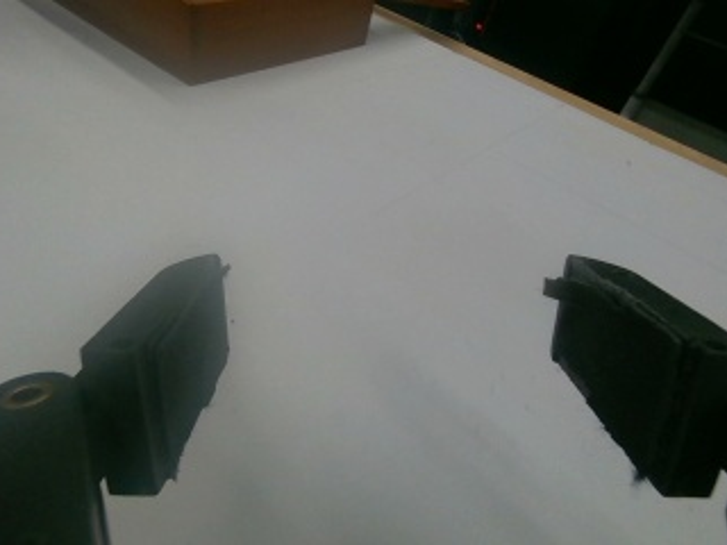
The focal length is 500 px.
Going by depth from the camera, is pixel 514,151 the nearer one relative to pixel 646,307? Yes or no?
no

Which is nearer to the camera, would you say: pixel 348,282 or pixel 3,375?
pixel 3,375

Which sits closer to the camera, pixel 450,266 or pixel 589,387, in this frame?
pixel 589,387

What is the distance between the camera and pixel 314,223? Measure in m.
about 0.240 m

